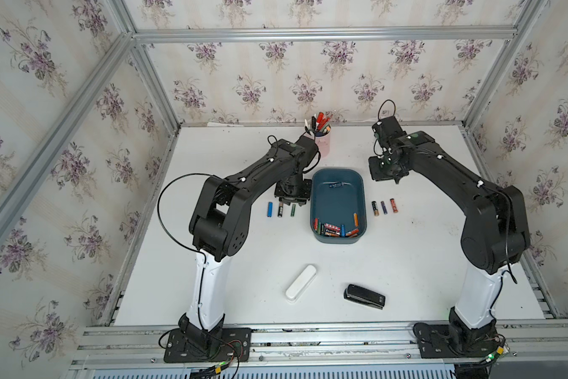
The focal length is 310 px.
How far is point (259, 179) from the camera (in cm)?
60.0
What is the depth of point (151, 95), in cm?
111.2
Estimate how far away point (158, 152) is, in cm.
115.4
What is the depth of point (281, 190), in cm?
87.1
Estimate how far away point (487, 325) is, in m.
0.642
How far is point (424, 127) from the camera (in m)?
1.236
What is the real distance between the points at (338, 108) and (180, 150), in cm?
62.7
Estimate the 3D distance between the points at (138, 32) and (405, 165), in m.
0.886
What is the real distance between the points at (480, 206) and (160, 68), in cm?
106.0
